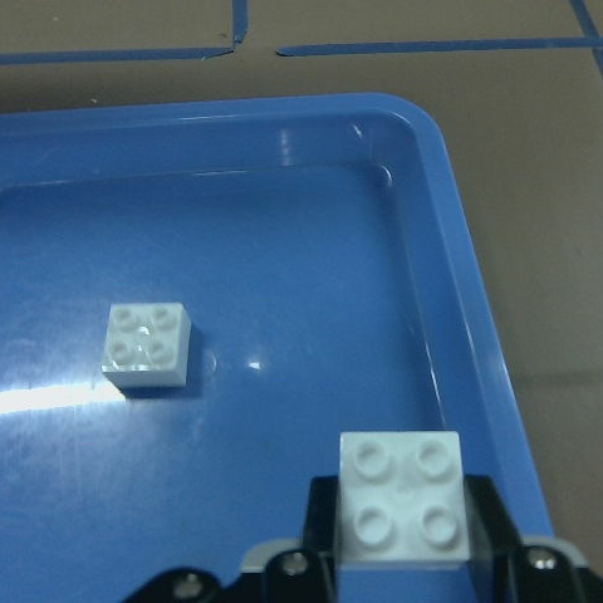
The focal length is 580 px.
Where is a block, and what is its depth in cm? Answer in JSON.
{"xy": [147, 333], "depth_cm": 25.6}
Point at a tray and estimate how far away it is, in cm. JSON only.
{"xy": [300, 220], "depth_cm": 31.4}
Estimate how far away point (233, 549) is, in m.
0.234
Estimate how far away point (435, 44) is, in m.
0.391
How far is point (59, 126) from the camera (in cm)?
29.8
